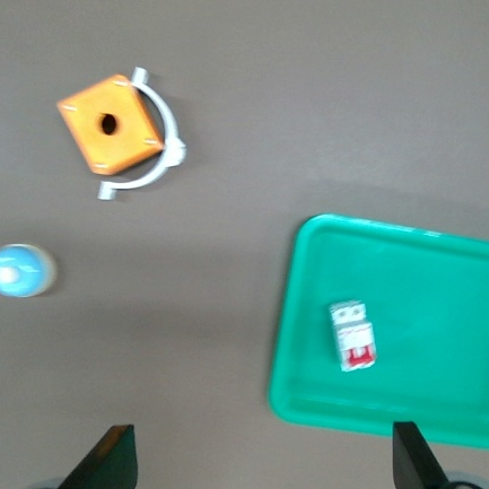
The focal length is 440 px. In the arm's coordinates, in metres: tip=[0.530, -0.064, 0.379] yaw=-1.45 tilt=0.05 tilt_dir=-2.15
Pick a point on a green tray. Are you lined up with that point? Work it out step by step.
Green tray: at (460, 308)
Going straight down, the gripper lands at: (269, 275)
Gap right in the picture ≈ 0.240 m
Gap up in the picture ≈ -0.046 m
Picture right, in the arm's axes = (cos(yaw), sin(yaw)) = (cos(-1.45), sin(-1.45)) = (0.121, -0.993)
Picture up, in the arm's axes = (-sin(yaw), cos(yaw)) = (0.993, 0.121)
Move = gap right × picture right + gap up × picture up = 0.240 × (0.121, -0.993) + (-0.046) × (0.993, 0.121) = (-0.017, -0.244) m
Target = tip + move = (0.530, -0.064) + (-0.017, -0.244) = (0.513, -0.308) m
Distance to move = √((-0.017)² + (-0.244)²) = 0.245 m
Lined up (within 0.02 m)? 0.245 ≥ 0.02, so no
